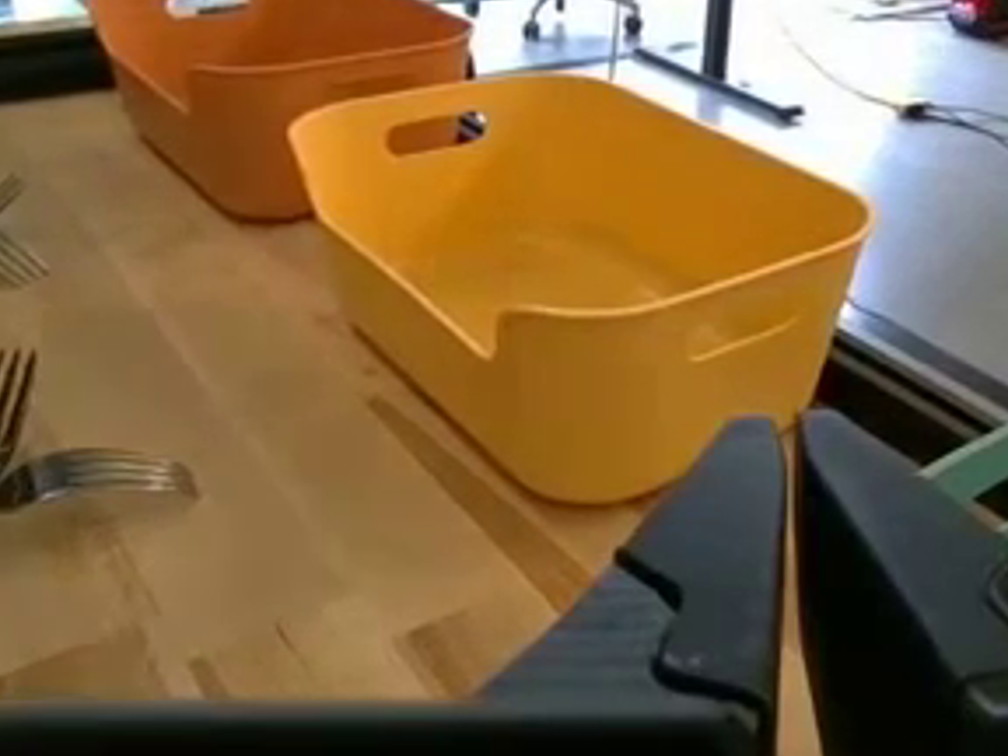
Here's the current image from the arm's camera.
Looking at the image, the orange-yellow bin at pixel [257, 40] is positioned relative to the yellow bin at pixel [593, 264] in this vertical direction: up.
For the yellow bin at pixel [593, 264] to get to the orange-yellow bin at pixel [257, 40], it must be dragged across the image to the left.
